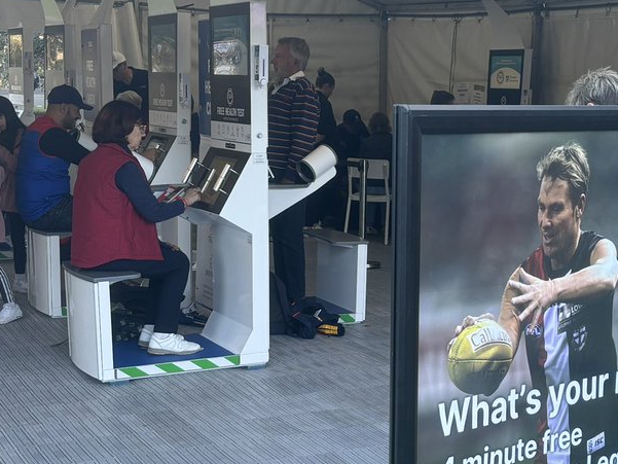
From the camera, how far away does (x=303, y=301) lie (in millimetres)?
6798

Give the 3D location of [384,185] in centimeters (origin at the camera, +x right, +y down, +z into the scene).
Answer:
(77, -47, 1081)

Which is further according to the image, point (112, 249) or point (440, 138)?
point (112, 249)

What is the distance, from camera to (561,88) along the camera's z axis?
1101 cm

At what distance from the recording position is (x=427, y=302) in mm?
1617

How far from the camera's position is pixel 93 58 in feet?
29.4

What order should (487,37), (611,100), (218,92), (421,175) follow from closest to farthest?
(421,175)
(611,100)
(218,92)
(487,37)

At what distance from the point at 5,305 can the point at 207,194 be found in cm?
195

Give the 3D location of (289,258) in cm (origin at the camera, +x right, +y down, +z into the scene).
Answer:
(-12, 17, 688)

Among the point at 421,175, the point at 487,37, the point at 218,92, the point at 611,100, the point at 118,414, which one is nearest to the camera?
the point at 421,175

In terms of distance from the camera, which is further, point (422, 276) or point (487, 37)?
point (487, 37)

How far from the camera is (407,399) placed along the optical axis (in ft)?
5.28

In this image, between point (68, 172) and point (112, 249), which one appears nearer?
point (112, 249)

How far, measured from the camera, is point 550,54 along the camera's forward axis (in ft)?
36.3

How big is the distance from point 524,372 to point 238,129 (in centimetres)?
437

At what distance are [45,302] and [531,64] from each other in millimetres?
5935

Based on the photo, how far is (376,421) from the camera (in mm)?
4975

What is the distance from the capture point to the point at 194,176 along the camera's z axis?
246 inches

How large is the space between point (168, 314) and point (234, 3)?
1.78 metres

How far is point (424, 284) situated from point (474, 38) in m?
10.6

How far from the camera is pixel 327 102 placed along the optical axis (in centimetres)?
1009

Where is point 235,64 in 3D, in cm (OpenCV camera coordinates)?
(-40, -92, 594)

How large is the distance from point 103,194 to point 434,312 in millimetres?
4223
